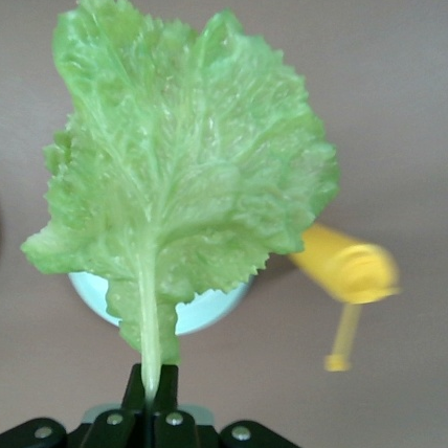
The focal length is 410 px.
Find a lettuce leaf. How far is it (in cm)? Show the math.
Location: (192, 162)
Edge pixels: (39, 269), (268, 46)
Size in the image = √((268 - 39)² + (269 - 46)²) = 320 px
Physical size ≈ 11.7 cm
Depth = focal length × physical size / size in the image = 410 × 11.7 / 320 = 15.0 cm
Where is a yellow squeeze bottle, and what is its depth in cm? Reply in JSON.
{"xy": [354, 269], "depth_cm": 30.3}
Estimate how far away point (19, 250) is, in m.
0.45
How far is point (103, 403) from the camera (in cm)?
49.3
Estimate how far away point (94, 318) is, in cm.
47.0
